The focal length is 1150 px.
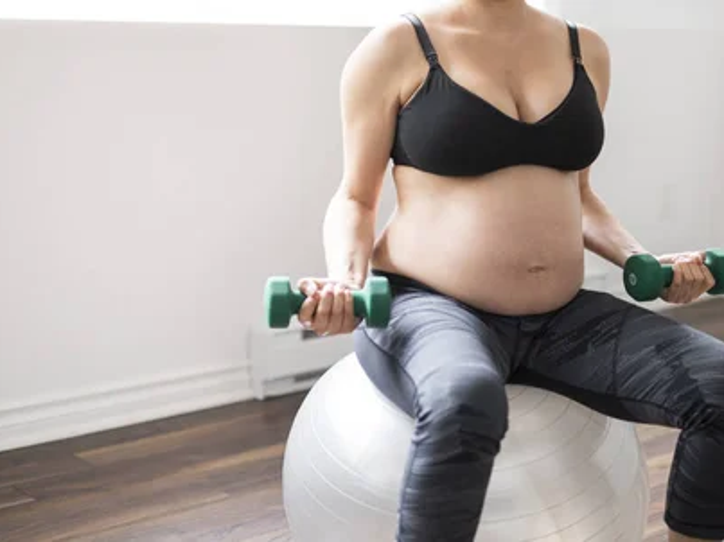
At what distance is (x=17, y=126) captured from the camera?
2.07 meters

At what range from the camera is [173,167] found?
2249 mm

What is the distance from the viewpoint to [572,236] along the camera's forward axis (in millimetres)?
1539

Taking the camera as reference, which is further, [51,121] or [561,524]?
[51,121]

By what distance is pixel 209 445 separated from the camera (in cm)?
220

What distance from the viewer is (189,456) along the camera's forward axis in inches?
84.5

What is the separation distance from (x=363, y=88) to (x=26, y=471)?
1.02 m

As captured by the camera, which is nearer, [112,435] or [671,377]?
[671,377]

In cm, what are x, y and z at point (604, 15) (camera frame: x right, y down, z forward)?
(60, -63, 280)

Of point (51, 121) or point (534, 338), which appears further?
point (51, 121)

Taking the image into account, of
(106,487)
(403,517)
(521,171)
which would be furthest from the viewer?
(106,487)

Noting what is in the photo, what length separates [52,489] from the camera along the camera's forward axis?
2.01 metres

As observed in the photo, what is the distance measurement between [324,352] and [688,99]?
1292 mm

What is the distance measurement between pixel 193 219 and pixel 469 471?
1.21 m

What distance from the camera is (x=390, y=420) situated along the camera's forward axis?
4.62 feet

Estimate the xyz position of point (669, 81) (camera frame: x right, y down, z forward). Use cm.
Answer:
(81, -50, 298)

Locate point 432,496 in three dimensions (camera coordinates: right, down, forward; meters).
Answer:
(0.07, 0.24, 1.21)

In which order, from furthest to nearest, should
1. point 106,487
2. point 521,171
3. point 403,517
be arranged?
1. point 106,487
2. point 521,171
3. point 403,517

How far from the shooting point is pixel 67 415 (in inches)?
87.8

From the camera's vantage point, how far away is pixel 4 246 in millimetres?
2105

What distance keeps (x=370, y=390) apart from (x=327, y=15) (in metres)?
1.24

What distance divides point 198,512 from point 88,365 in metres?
0.47

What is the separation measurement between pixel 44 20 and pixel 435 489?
1.26m
